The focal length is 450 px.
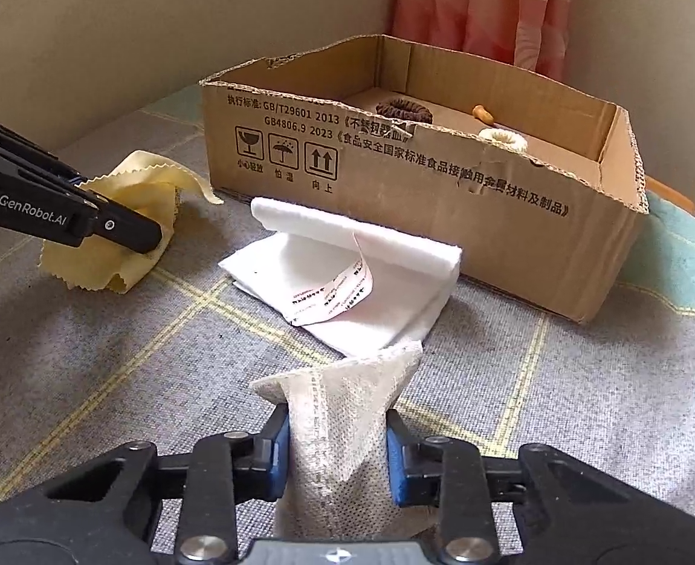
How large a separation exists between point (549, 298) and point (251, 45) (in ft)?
1.640

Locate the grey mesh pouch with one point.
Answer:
(346,411)

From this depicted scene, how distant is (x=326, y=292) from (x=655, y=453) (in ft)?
0.587

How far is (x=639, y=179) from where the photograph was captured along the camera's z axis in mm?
198

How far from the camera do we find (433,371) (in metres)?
0.196

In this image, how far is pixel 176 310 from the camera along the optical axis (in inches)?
8.29

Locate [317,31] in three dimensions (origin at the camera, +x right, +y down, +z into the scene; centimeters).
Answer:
(-4.5, -39.7, 63.3)

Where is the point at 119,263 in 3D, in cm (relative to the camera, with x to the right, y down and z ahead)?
(-11.6, -1.1, 21.0)

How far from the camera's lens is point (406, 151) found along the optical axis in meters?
0.208

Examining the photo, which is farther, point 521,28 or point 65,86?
point 521,28

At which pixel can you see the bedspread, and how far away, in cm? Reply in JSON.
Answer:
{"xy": [50, 359], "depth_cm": 17.9}

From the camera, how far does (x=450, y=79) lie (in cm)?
40.2

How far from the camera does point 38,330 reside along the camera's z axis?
0.191 metres

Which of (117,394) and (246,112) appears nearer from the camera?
(117,394)

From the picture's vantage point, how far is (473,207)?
209 millimetres

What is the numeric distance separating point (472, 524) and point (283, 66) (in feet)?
1.041

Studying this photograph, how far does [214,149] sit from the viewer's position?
26.6cm

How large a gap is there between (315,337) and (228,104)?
144mm

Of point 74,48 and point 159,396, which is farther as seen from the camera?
point 74,48
